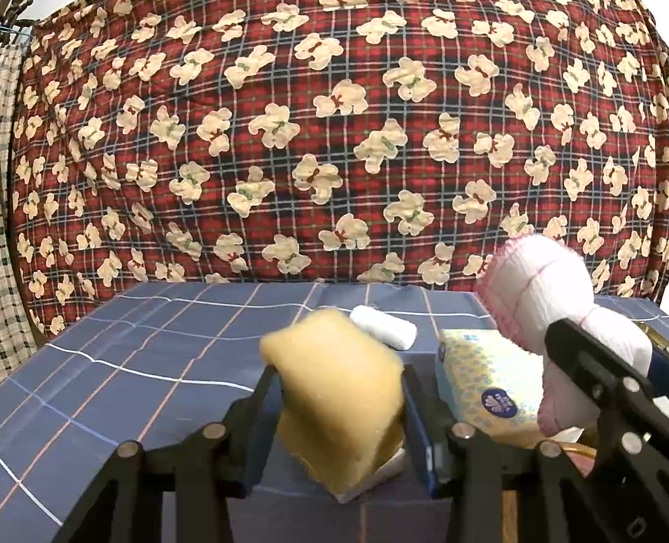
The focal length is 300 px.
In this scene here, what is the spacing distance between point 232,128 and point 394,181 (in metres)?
0.256

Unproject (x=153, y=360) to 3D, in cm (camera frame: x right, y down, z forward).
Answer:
(-20.3, 9.4, 28.0)

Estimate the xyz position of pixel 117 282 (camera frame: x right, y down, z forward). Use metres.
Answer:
(-0.486, 0.014, 0.547)

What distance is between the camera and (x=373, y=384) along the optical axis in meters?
0.100

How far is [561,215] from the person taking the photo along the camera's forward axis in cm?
43.0

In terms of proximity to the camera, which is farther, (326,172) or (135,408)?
(326,172)

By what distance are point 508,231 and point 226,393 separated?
1.579 feet

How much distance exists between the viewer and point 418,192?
43.0 centimetres

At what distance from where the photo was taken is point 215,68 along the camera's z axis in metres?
0.372

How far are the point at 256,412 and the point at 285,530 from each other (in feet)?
0.366

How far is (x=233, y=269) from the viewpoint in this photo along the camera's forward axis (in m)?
0.508

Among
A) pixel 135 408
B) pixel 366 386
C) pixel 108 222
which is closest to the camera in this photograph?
pixel 366 386

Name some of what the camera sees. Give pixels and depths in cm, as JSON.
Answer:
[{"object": "quilt", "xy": [347, 133], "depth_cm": 40.0}, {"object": "sponge", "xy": [335, 399], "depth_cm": 9.5}, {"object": "small white roll", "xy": [384, 327], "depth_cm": 32.4}, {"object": "tissue pack", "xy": [485, 379], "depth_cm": 17.9}]

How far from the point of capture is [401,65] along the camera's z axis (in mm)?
359

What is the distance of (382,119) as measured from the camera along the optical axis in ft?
1.278

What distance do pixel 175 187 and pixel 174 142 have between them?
0.079 meters

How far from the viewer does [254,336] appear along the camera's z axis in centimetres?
34.0

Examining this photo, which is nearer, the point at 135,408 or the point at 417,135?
the point at 135,408
